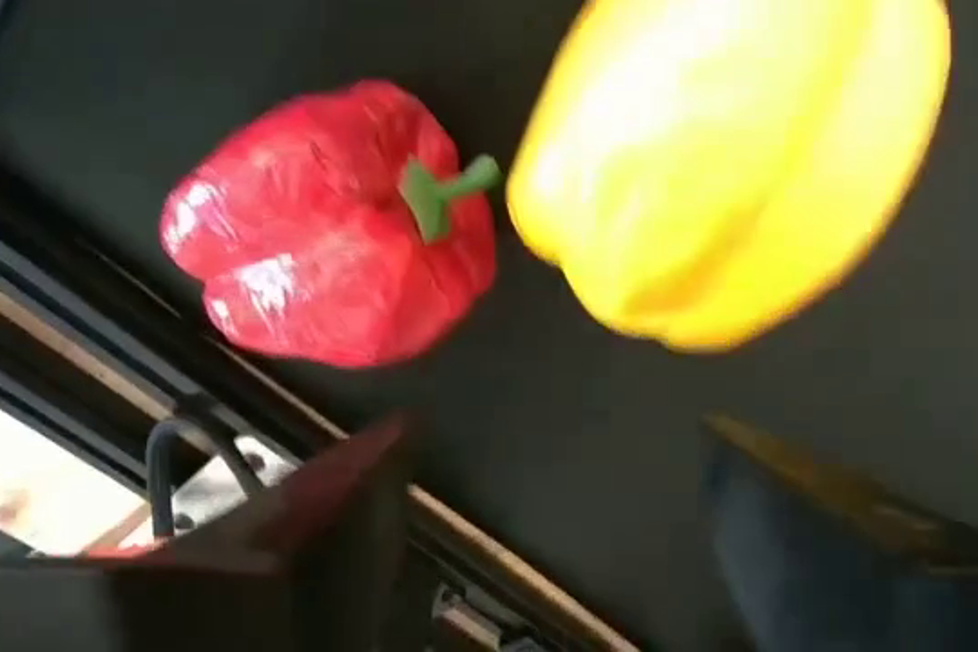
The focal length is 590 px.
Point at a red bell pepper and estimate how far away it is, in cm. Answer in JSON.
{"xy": [335, 223], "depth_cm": 13.2}
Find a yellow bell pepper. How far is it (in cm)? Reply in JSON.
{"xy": [730, 165], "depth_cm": 10.6}
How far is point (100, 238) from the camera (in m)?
0.200
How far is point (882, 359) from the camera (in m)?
0.199
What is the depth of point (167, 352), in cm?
19.6
